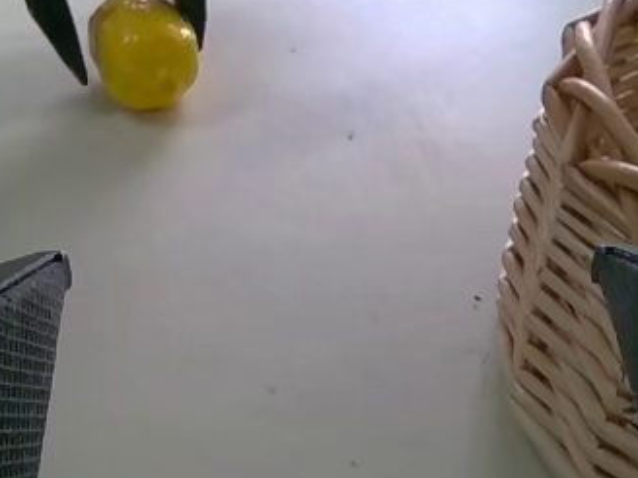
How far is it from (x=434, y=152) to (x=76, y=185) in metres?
0.155

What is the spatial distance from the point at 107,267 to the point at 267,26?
8.19 inches

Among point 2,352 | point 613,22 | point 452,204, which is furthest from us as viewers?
point 452,204

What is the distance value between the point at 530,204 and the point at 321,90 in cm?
18.6

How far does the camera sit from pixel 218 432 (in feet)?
0.733

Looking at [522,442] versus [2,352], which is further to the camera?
[522,442]

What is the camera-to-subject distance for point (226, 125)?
35.4 centimetres

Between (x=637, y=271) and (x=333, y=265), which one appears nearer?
(x=637, y=271)

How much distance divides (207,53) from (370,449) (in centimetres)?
25.6

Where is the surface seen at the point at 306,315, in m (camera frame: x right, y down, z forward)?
(-0.005, 0.026, 0.261)

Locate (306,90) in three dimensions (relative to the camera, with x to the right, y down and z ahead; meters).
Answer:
(-0.007, -0.073, 0.379)

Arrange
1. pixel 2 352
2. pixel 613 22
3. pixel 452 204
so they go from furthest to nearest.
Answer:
pixel 452 204 > pixel 613 22 > pixel 2 352

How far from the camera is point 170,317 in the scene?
0.849 ft

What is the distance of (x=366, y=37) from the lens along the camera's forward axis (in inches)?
16.72

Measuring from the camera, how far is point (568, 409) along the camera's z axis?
202 millimetres

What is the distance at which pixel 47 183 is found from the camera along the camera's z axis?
31.7 centimetres

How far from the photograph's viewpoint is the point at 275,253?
286 millimetres

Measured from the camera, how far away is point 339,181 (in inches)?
12.66

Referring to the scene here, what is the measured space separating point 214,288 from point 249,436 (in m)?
0.064

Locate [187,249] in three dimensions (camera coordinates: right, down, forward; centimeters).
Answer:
(-5.0, 0.4, 28.6)

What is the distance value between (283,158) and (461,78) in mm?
115

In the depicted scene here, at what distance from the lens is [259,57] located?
406 millimetres
